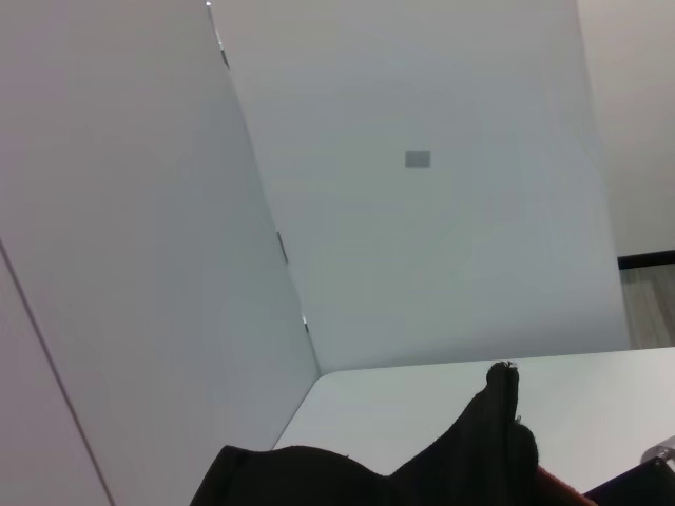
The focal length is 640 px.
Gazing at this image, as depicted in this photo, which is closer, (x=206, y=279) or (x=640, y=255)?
(x=206, y=279)

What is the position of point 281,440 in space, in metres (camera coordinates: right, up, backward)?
(-0.058, -0.216, -0.755)

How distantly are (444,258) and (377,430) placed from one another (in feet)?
0.74

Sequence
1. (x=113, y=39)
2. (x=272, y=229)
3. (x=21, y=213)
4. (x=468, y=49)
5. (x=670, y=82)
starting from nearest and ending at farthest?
(x=21, y=213) < (x=113, y=39) < (x=468, y=49) < (x=272, y=229) < (x=670, y=82)

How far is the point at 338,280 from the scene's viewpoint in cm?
84.9

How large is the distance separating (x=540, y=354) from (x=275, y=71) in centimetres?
47.5

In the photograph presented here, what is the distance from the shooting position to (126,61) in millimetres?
598

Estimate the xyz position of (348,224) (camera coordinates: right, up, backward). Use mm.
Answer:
(23, 41, -818)

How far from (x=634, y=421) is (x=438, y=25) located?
45.4 centimetres

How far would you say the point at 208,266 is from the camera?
678 millimetres

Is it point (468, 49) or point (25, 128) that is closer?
point (25, 128)

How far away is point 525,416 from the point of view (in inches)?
26.16

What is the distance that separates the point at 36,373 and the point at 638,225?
2.07 metres

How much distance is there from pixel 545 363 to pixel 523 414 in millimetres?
107

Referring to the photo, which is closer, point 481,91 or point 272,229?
point 481,91

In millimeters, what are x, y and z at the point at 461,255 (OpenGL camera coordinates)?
(160, 1, -790)

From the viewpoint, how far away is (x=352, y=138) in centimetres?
77.8

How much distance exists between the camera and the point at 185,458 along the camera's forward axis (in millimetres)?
599

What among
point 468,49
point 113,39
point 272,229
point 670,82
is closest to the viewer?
point 113,39

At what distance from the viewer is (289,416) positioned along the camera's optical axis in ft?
2.63

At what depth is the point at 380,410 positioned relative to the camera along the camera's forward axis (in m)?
0.76

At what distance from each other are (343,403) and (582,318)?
0.31 m

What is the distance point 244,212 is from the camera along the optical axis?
0.77m
